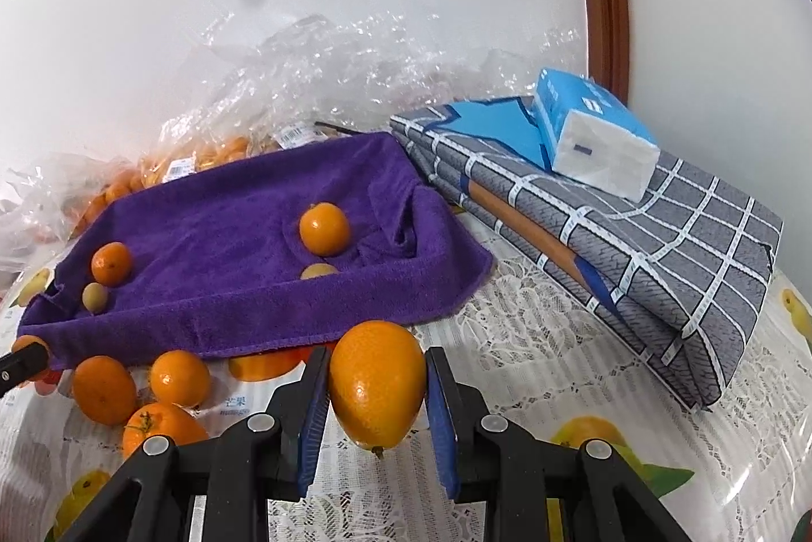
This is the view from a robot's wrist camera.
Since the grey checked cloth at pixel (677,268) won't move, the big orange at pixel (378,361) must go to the right in the image to meet it.
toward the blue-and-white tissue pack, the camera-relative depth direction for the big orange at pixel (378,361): farther
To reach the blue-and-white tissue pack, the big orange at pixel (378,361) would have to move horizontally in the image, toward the right.
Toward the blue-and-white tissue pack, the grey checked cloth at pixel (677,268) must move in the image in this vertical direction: up.
